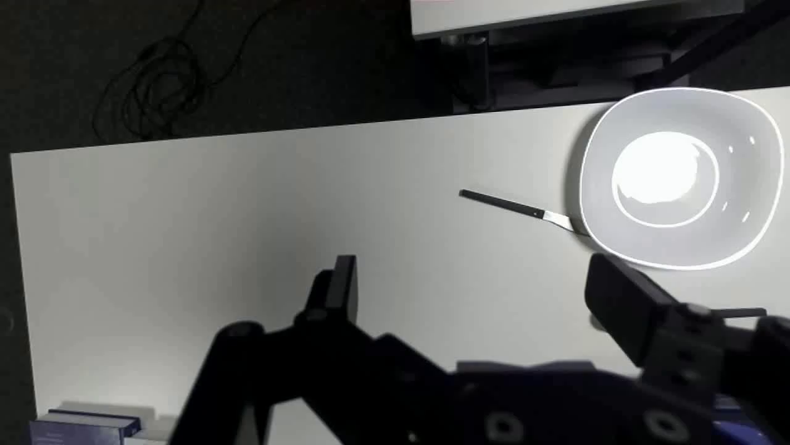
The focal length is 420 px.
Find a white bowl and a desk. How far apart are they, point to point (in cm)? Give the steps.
White bowl: at (738, 185), depth ≈ 51.0 cm
Desk: at (395, 204), depth ≈ 62.1 cm
Difference in the image plane ≈ 41.3 cm
Depth difference = 62.1 − 51.0 = 11.1 cm
Total distance = √(difference in the image plane² + depth difference²) = √(41.3² + 11.1²) = 42.8 cm
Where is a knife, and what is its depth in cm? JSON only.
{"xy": [516, 207], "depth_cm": 57.7}
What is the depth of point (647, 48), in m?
1.128
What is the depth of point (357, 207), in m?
0.636
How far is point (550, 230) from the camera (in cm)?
57.2
